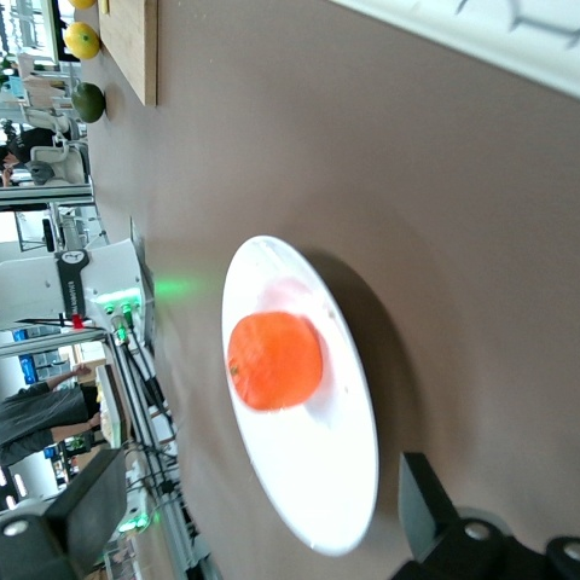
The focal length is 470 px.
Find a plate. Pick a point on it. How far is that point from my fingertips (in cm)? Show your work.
Where the fingertips would meet: pixel (267, 462), depth ≈ 16.4 cm
Plate: pixel (319, 485), depth ≈ 32.5 cm
Ahead = object depth − fingertip depth = 32.5 − 16.4 = 16.1 cm
Right of the fingertips ≈ 2.6 cm
Down from the fingertips ≈ 7.5 cm
Straight-line distance = √(ahead² + right² + down²) = √(16.1² + 2.6² + 7.5²) = 18.0 cm
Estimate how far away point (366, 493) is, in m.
0.259
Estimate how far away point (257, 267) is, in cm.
34.5
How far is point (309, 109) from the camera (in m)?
0.288
